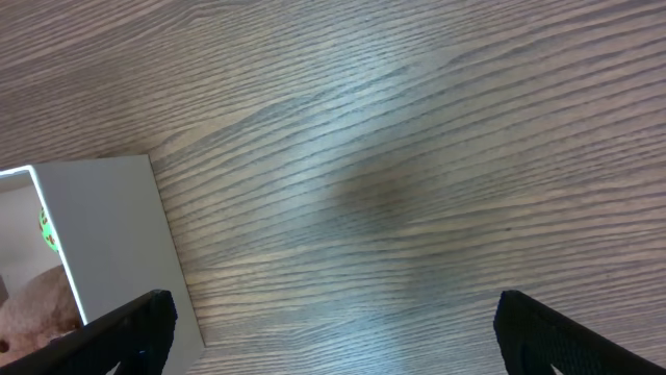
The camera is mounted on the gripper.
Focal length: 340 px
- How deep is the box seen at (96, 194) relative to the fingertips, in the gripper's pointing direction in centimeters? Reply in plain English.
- Approx. 13.0 cm.
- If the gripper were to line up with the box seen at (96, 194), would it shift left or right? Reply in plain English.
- That's left.
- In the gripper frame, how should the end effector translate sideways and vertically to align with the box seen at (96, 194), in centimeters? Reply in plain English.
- Move the gripper 15.8 cm to the left and 2.7 cm down.
